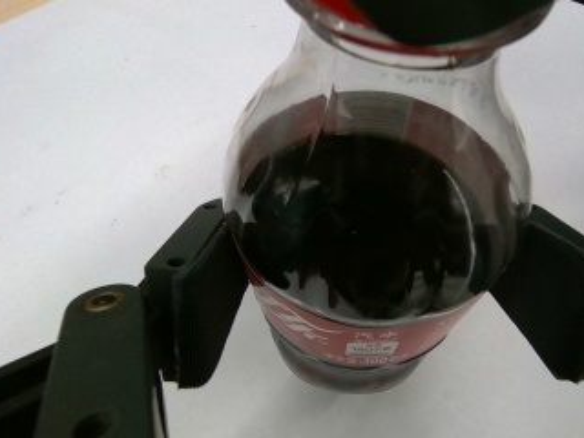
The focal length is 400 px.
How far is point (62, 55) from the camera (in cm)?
30.1
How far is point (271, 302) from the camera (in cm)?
8.7
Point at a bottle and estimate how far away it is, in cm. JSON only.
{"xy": [378, 176], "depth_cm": 6.7}
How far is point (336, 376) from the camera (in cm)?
10.9
